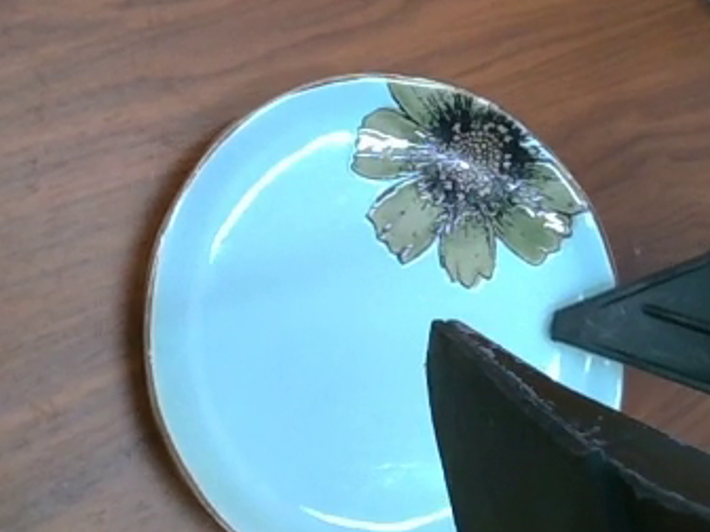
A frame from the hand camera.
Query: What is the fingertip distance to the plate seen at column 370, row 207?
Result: 20.1 cm.
